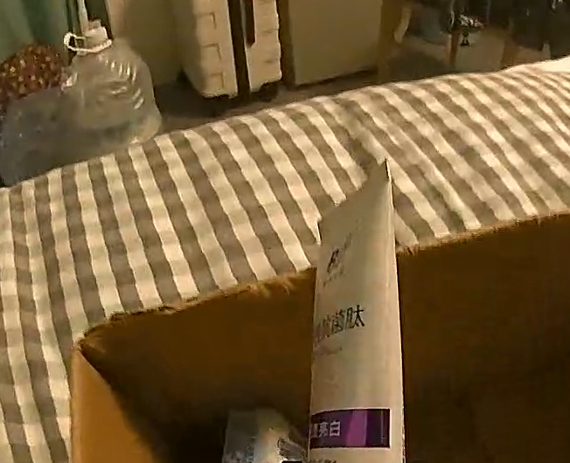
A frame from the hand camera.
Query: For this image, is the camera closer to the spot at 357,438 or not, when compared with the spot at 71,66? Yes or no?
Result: Yes
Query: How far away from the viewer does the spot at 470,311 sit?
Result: 15.8 centimetres
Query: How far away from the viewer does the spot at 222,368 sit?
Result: 14.6 centimetres
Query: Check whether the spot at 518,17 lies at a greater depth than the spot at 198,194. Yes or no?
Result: Yes
